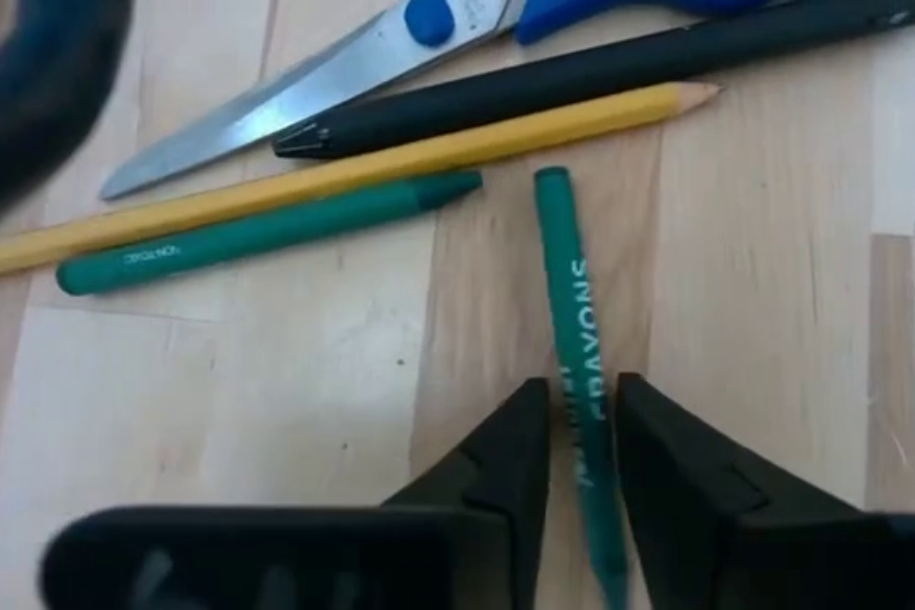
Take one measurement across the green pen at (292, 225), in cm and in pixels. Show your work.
True size ~ 7.6 cm
Opposite edges: (58, 283), (480, 179)
Size in pixels = sqrt((480 - 58)**2 + (283 - 179)**2) = 435 px
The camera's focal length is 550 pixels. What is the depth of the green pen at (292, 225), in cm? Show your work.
Distance from the camera = focal length * true size / size in pixels = 550 * 7.6 / 435 = 9.6 cm
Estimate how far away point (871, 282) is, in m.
0.097
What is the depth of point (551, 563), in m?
0.091
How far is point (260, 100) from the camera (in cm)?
9.6
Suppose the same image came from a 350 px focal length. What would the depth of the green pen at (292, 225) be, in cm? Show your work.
Distance from the camera = focal length * true size / size in pixels = 350 * 7.6 / 435 = 6.1 cm
